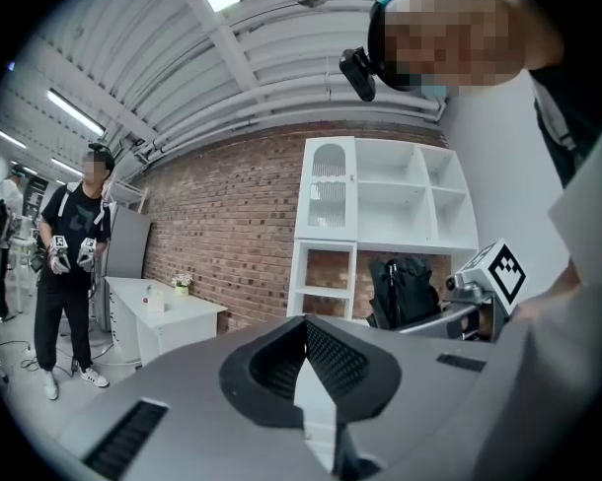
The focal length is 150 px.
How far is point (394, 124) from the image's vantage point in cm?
106.5

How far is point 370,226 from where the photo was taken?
0.875 meters

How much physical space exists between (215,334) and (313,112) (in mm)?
2048

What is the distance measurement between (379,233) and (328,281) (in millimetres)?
446

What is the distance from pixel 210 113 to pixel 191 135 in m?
0.489

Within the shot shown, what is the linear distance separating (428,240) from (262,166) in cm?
136.5

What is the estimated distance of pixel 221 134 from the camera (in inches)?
57.37

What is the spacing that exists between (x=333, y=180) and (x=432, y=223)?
54.7 cm

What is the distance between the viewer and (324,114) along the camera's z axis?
3.818ft

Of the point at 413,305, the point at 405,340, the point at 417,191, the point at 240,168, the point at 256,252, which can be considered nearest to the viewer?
the point at 405,340

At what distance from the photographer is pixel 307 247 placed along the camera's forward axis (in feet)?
2.787

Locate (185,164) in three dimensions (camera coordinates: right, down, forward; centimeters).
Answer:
(-159.7, -105.1, 159.4)

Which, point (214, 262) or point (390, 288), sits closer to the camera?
point (390, 288)

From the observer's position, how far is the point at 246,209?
3.886 ft

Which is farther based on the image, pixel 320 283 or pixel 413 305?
pixel 320 283

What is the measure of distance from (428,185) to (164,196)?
274.0cm

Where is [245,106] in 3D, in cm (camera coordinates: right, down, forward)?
(-56.0, -134.6, 113.0)

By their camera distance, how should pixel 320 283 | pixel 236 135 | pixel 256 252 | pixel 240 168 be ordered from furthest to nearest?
pixel 236 135 > pixel 240 168 > pixel 256 252 > pixel 320 283

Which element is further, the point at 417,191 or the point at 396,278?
the point at 417,191

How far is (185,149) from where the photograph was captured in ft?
5.411

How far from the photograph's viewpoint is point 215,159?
4.711 ft

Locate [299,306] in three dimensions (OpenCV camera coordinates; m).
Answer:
(-0.008, 0.374, 0.804)

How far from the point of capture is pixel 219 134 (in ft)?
4.770
